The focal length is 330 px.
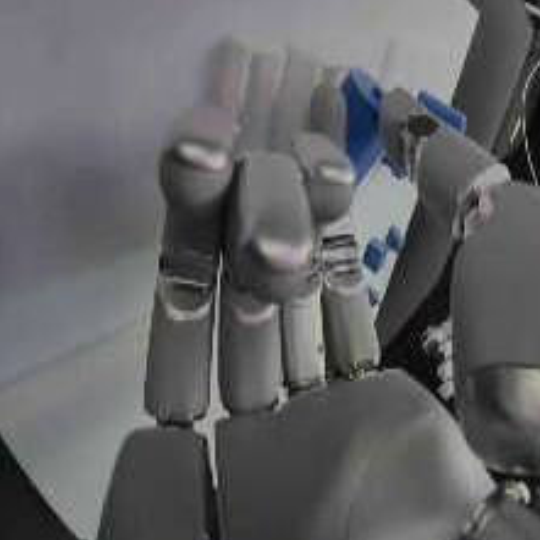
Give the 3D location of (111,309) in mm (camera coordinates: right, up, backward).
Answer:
(-71, -16, -145)

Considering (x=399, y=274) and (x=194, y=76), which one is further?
(x=399, y=274)

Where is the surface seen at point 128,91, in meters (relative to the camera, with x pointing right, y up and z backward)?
(-0.051, 0.045, -0.105)

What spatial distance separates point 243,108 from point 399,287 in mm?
439

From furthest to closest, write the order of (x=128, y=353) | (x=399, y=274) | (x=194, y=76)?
(x=399, y=274), (x=128, y=353), (x=194, y=76)

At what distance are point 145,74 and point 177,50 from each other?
0.013 metres

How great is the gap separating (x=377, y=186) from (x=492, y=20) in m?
0.241

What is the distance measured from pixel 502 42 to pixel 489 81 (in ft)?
0.171

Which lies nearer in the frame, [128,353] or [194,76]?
[194,76]

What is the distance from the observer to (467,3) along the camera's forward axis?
0.705 ft

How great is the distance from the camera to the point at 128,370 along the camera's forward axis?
169mm

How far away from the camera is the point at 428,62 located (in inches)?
8.54

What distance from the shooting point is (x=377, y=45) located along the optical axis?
0.169 m

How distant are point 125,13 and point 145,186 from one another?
0.173ft

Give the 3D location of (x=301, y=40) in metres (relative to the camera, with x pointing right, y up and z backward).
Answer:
(0.011, 0.084, -0.136)

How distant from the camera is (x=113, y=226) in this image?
0.127m

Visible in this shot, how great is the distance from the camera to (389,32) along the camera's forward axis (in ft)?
0.556

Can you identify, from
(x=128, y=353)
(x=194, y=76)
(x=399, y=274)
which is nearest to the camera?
(x=194, y=76)

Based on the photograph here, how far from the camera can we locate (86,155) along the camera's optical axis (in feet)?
0.350

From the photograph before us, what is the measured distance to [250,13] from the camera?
0.115m

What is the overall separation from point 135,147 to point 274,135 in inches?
2.58

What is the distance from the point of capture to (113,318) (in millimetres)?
149
